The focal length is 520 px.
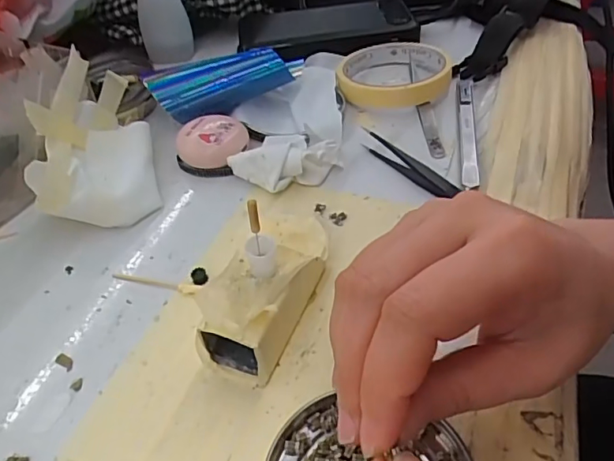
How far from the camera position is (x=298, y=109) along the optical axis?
393 mm

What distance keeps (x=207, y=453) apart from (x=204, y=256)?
0.382 ft

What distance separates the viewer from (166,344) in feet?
0.847

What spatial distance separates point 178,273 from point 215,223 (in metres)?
0.046

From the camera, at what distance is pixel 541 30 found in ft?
1.497

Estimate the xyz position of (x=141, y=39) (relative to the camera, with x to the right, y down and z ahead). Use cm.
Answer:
(-15.5, -17.9, 48.9)

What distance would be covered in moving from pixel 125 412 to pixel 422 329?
15.7 centimetres

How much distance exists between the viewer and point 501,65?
417 millimetres

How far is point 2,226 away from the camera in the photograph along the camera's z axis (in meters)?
0.331

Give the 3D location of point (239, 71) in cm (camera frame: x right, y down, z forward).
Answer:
(-4.8, -11.3, 37.2)

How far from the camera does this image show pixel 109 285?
289 mm

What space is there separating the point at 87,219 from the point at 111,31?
0.266 m

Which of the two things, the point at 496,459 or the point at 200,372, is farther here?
the point at 200,372

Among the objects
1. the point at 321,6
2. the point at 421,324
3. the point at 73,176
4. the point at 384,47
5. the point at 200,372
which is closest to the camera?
the point at 421,324

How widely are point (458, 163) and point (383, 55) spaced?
157 millimetres

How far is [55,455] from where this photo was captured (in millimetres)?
223

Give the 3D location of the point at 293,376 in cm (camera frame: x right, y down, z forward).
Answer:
(-0.6, 6.7, 24.1)

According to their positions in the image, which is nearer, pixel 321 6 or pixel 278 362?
pixel 278 362

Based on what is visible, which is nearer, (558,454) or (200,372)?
(558,454)

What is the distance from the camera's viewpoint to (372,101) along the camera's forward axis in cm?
38.9

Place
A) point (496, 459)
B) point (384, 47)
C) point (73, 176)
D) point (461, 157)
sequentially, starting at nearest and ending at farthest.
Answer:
point (496, 459), point (73, 176), point (461, 157), point (384, 47)

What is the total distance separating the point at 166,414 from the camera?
0.766 feet

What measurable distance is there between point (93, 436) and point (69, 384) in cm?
3.1
